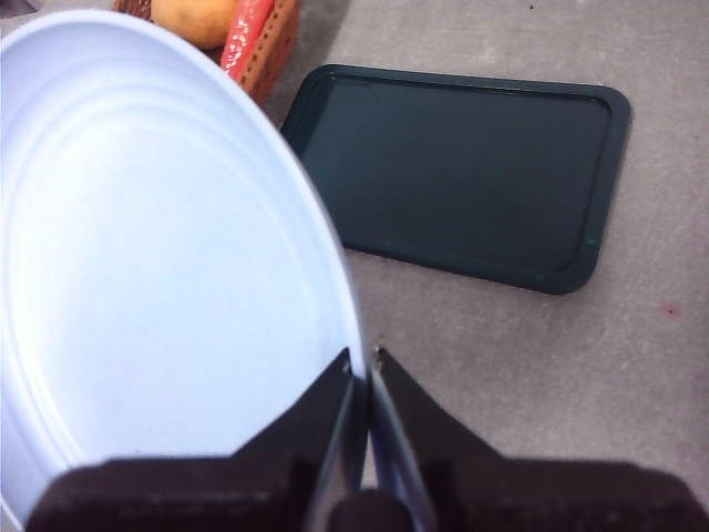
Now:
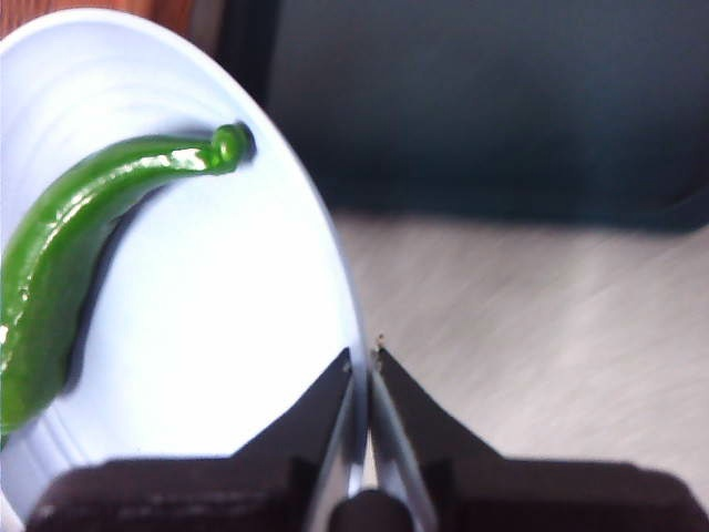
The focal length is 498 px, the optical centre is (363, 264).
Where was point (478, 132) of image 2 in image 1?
[452, 215]
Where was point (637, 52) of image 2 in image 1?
[549, 190]
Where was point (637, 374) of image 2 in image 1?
[526, 373]
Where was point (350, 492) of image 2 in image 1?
moved
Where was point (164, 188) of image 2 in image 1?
hidden
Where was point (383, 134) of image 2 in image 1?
[391, 204]
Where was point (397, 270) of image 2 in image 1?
[382, 291]
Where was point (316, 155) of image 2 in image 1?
[341, 208]
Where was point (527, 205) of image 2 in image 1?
[475, 262]
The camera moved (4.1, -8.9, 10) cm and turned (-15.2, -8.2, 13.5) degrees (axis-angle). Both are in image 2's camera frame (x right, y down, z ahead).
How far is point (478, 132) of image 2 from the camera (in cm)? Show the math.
In image 1: (452, 215)
Lens distortion: small
With the camera's turn undone = (452, 215) rotated by (15.2, 8.2, -13.5) degrees = (505, 40)
Shift in y = 40 - 132 = -92 px
Pixels from centre = 40 - 264 = -224 px
Depth = (focal length * move down - pixels from centre * move ahead) / shift = (498 * (-8.9) - (-224) * 10) / (-92) = (-4432.2 - (-2240)) / (-92) = -2192.2 / (-92) = 23.8 cm
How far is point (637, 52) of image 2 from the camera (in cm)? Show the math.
In image 1: (549, 190)
Lens distortion: small
With the camera's turn undone = (549, 190) rotated by (15.2, 8.2, -13.5) degrees = (614, -23)
Shift in y = -23 - 52 = -75 px
Pixels from centre = -23 - 264 = -287 px
Depth = (focal length * move down - pixels from centre * move ahead) / shift = (498 * (-8.9) - (-287) * 10) / (-75) = (-4432.2 - (-2870)) / (-75) = -1562.2 / (-75) = 20.8 cm
